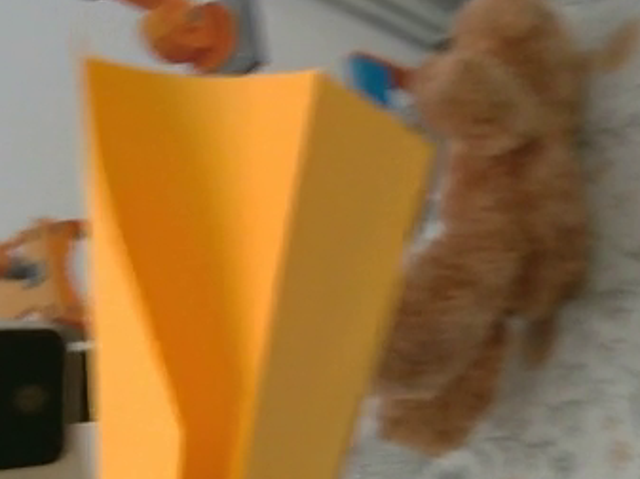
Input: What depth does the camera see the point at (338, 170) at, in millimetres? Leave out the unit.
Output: 125
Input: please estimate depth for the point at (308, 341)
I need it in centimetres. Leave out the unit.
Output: 12.8
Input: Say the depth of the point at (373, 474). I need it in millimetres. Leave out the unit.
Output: 614
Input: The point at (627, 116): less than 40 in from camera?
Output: Yes.
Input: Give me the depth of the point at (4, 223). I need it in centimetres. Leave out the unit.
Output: 65.5
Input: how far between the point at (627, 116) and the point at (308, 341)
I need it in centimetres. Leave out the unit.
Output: 39.5
